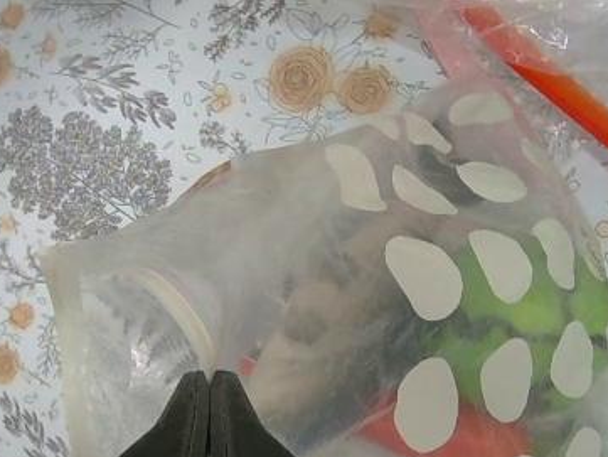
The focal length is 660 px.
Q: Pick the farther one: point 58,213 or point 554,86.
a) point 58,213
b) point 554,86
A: a)
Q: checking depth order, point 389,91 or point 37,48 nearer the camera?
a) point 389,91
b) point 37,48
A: a)
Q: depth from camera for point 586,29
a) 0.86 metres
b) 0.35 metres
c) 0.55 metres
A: b)
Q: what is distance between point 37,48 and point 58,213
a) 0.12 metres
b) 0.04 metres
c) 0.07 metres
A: a)
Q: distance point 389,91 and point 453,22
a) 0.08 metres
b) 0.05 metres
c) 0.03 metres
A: b)
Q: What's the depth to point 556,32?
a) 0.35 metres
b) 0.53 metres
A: a)
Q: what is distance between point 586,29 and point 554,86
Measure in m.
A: 0.03 metres
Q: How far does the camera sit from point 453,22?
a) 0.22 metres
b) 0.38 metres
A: b)
